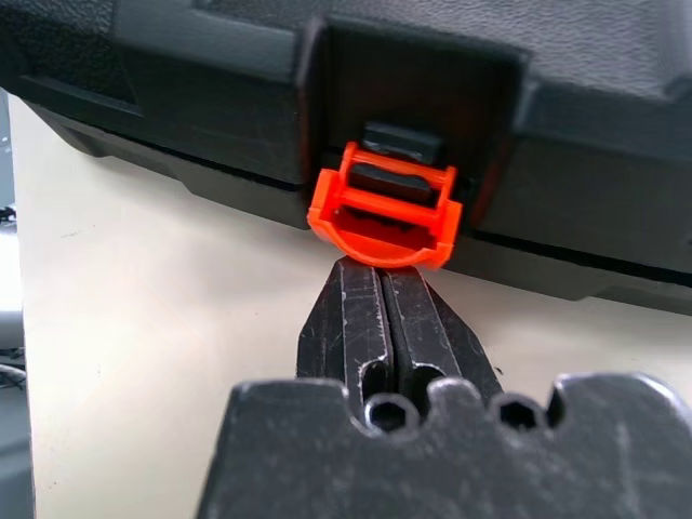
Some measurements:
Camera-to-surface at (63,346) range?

Roughly 11 cm

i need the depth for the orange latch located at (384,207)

Roughly 8 cm

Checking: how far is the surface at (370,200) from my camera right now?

Roughly 8 cm

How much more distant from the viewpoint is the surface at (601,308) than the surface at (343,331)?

Roughly 4 cm

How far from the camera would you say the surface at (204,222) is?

Roughly 13 cm

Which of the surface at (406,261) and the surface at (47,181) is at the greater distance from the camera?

The surface at (47,181)

